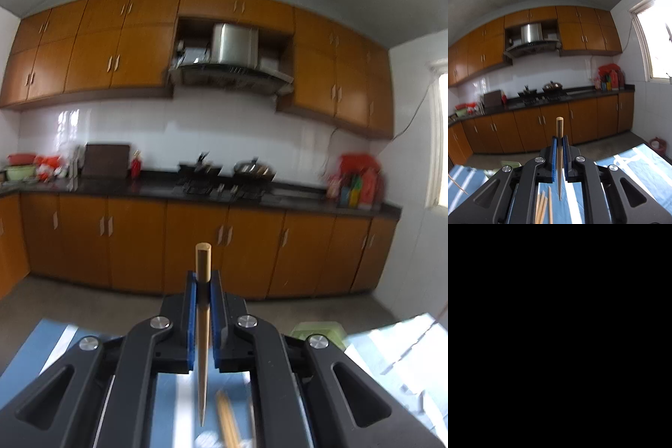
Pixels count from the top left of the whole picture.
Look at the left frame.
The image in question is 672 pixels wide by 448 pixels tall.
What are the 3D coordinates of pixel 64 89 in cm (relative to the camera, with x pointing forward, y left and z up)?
(117.7, 115.1, 100.2)

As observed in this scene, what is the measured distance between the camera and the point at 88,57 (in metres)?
1.132

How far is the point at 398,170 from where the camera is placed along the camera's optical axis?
160.4 centimetres

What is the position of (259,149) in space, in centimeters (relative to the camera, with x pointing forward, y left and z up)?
(186.3, -30.6, 62.5)

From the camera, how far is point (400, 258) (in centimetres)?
154.7

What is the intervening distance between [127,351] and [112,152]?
1.931 m

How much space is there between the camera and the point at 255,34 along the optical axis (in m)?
1.298

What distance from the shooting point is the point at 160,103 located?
1657 millimetres

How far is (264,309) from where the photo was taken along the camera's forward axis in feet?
5.169

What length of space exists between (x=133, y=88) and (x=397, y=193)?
2301 mm

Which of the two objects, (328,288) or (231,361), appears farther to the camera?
(328,288)

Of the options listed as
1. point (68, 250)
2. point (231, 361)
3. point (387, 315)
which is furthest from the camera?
point (387, 315)

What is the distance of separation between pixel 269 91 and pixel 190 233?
1266mm

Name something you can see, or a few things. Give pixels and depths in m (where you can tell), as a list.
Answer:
- blue striped tablecloth [46,351]: 0.307 m
- kitchen cabinets [136,243]: 1.382 m
- wooden chopstick [202,333]
- green utensil holder [316,328]

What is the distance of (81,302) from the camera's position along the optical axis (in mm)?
1293

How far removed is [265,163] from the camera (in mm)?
1904

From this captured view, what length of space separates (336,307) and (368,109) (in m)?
1.670

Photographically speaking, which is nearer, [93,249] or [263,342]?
[263,342]
